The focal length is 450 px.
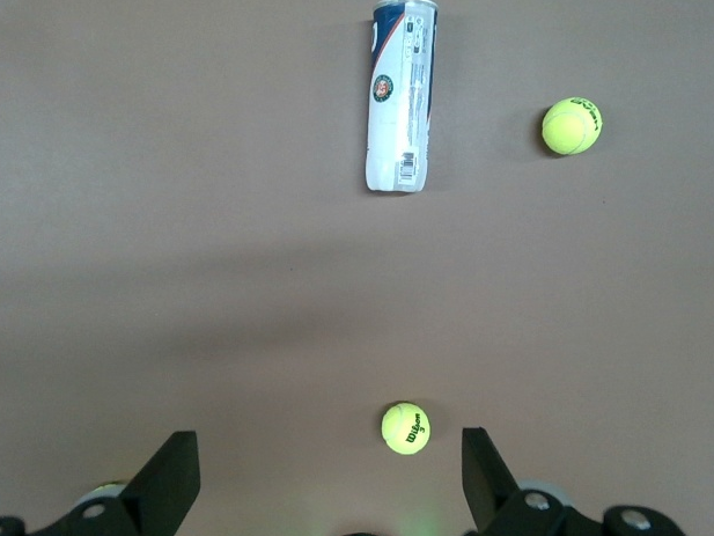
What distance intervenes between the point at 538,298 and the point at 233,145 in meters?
0.465

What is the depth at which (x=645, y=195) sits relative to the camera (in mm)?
592

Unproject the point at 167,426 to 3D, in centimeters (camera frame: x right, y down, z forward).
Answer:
(-28.8, 24.1, 67.6)

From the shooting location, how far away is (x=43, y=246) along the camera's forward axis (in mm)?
619

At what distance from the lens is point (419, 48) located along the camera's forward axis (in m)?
0.507

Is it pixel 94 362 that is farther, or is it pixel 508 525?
pixel 94 362

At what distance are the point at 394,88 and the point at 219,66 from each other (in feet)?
0.749

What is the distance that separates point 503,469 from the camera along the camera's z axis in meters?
0.120

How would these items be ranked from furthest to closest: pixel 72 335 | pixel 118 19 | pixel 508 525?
1. pixel 72 335
2. pixel 118 19
3. pixel 508 525

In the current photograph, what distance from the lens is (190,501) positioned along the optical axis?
14.3 cm

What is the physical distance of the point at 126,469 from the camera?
27.25 inches

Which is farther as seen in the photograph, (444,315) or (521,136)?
(444,315)

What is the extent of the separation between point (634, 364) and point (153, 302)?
27.57 inches

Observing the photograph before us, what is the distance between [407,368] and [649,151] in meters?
0.437

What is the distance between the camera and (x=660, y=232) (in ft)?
1.976

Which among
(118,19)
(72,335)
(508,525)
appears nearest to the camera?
(508,525)

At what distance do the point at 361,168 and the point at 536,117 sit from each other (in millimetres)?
234

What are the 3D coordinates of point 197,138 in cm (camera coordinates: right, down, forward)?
(-20.8, -16.9, 58.6)

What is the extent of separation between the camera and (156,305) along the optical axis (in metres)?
0.635

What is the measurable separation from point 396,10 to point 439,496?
68.0cm

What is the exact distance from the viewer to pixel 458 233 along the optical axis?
23.93 inches

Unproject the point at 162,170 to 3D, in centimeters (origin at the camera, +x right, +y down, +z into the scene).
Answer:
(-25.8, -12.9, 59.6)

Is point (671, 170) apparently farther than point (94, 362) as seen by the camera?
No
